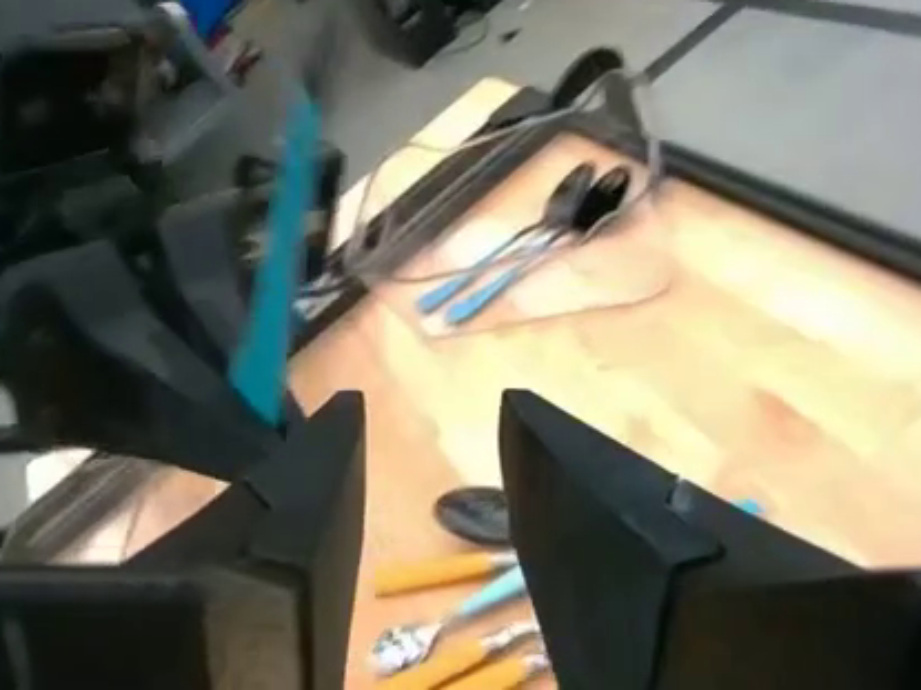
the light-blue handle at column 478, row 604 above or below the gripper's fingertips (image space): below
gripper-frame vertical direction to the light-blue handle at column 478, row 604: down
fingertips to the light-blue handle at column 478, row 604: 15.6 inches
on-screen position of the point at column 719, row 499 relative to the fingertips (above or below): below
